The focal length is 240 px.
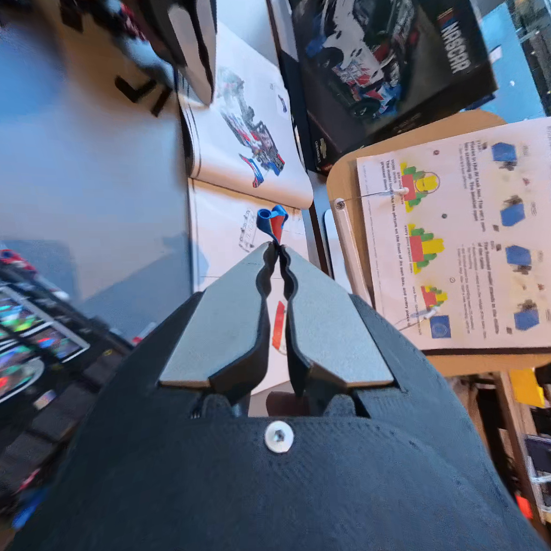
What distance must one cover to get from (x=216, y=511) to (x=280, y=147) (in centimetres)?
40.6

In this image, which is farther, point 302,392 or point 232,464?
point 302,392

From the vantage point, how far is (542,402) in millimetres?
1282

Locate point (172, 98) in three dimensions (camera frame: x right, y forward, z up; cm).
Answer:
(-12.0, 27.8, 20.7)

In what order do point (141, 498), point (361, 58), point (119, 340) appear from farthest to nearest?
point (361, 58), point (119, 340), point (141, 498)

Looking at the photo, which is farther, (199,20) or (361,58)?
(361,58)

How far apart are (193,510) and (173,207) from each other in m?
0.258

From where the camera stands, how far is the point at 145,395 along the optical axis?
0.062 metres

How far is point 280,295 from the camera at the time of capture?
33.0 centimetres

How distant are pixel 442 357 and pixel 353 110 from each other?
415mm

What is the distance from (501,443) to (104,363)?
186.6 cm

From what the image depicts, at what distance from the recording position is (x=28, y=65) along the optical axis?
0.194 meters

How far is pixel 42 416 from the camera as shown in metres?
0.121

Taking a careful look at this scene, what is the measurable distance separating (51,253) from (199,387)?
195 mm

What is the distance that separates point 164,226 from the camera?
0.243 metres

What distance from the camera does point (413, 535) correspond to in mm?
39

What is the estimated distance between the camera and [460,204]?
31.7cm

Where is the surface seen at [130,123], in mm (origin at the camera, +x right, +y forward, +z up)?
(-146, 240, 152)

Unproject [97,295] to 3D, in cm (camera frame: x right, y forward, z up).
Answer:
(-14.3, 19.7, -1.6)

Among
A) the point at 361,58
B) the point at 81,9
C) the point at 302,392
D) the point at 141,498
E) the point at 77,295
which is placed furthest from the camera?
the point at 361,58

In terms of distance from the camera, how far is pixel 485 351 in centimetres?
31.7

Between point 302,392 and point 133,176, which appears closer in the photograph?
point 302,392

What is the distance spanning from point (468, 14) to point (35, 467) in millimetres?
577
